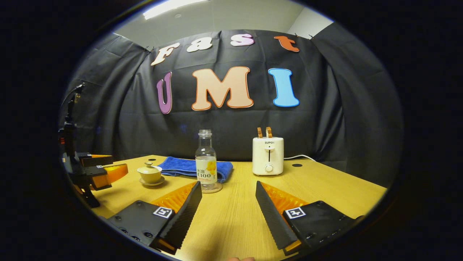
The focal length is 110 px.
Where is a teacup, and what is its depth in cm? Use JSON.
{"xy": [150, 174], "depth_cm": 25.9}
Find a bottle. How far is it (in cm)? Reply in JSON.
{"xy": [206, 161], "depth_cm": 30.1}
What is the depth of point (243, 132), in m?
0.636
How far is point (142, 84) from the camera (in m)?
0.709
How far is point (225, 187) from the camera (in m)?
0.330
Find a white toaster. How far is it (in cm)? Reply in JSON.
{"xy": [268, 155], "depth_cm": 39.9}
